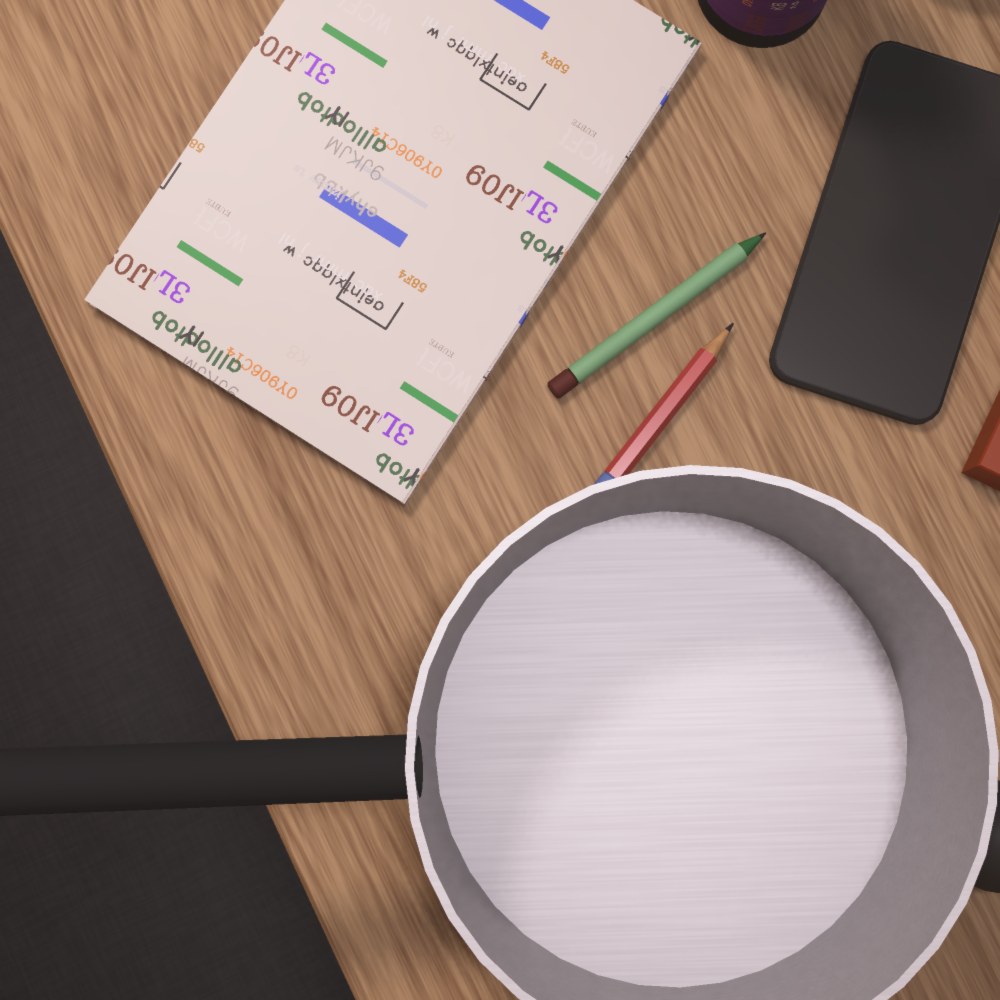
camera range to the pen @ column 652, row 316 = 72.9 cm
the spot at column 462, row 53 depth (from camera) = 73.7 cm
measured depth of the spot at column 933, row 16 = 74.9 cm
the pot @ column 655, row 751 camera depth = 71.7 cm
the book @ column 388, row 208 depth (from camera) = 73.1 cm
